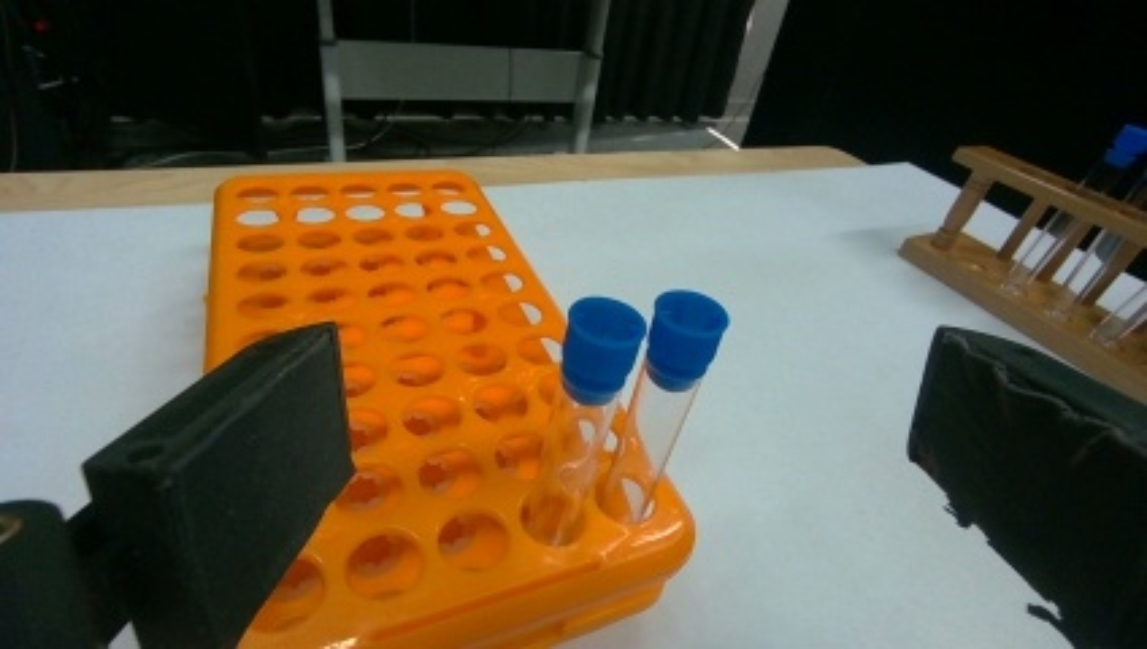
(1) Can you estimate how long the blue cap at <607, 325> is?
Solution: 0.023 m
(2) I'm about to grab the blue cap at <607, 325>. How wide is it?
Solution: 0.014 m
